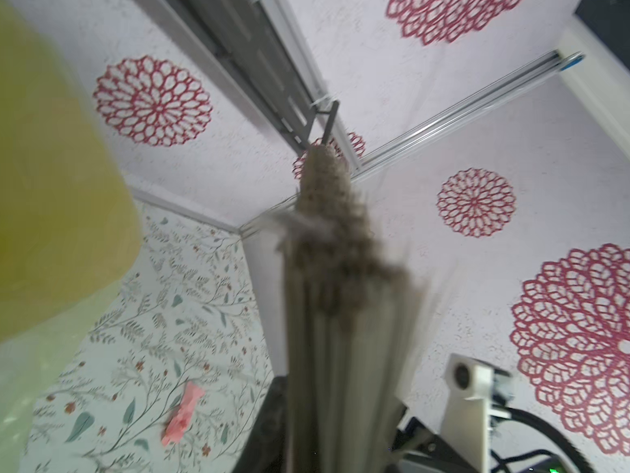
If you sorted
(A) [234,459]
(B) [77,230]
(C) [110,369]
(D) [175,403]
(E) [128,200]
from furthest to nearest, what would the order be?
(A) [234,459], (D) [175,403], (C) [110,369], (E) [128,200], (B) [77,230]

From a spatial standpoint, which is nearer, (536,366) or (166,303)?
(166,303)

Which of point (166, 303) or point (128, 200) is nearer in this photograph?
point (128, 200)

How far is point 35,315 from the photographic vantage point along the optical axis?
125 mm

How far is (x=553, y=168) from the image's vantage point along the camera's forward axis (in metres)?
0.636

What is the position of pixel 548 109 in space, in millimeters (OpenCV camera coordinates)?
(567, -289, 663)

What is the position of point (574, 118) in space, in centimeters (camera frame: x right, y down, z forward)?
(60.9, -25.8, 64.1)

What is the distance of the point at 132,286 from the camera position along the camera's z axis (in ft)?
1.539

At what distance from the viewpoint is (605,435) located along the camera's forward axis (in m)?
0.525

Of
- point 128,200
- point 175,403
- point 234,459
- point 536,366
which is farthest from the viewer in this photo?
point 536,366

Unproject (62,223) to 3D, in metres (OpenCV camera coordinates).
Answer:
(-0.167, -0.008, 0.180)

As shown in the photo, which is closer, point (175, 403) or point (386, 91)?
point (175, 403)

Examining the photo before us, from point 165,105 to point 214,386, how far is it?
491 millimetres

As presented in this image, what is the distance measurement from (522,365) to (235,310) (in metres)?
0.662

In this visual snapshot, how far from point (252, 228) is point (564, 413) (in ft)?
2.860

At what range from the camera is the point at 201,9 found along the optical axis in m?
0.263

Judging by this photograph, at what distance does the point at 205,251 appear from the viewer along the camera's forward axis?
674 millimetres

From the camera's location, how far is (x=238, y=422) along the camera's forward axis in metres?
0.552

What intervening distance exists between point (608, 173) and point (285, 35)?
729 millimetres

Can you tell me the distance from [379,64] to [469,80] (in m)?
0.284

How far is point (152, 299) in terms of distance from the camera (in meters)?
0.493

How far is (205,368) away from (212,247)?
27.7 cm

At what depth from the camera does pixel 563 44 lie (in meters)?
0.664
